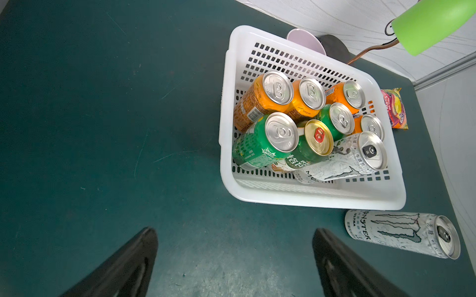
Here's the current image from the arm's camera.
To line the gripper up with the basket @ (258, 52), it needs to move 4.3 cm to the right.
The forward distance from the fingertips along the gripper's axis to the basket @ (258, 52) is 28.9 cm.
Ignoring sideways offset, the orange can @ (346, 93) is ahead of the fingertips along the approach axis by 24.3 cm.
The forward offset of the silver-white can @ (424, 233) from the gripper's fingertips along the tool axis is 10.0 cm.
